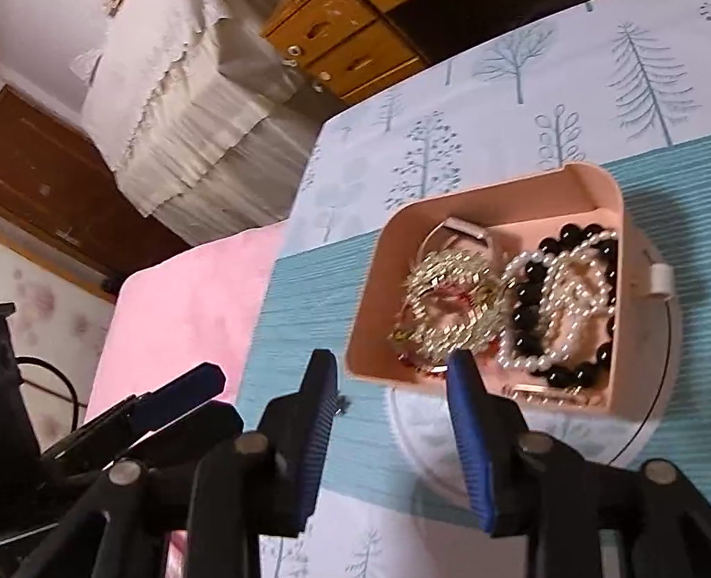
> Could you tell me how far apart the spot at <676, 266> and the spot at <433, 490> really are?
Roughly 19.5 centimeters.
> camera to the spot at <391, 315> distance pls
About 30.4 centimeters from the camera.
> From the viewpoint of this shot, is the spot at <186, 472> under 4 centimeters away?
no
